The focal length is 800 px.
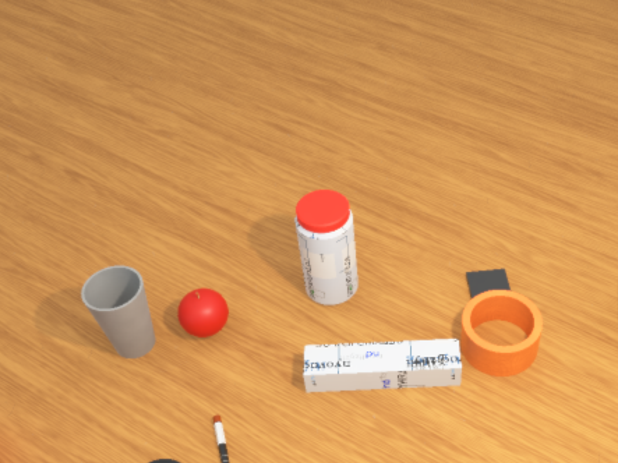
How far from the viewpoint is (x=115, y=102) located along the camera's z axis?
1.38 meters

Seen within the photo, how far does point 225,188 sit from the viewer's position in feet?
3.96

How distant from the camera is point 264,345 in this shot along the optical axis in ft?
3.27

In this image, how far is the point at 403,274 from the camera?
41.56 inches

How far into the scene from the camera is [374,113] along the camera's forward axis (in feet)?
4.28

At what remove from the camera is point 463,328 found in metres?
0.93

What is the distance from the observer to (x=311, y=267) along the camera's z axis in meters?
0.98

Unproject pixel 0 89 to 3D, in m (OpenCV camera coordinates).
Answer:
(-0.514, -0.238, 1.436)

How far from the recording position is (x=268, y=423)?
91.9 centimetres

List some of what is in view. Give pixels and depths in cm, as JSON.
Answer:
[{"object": "cup", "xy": [124, 320], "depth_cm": 94.3}]
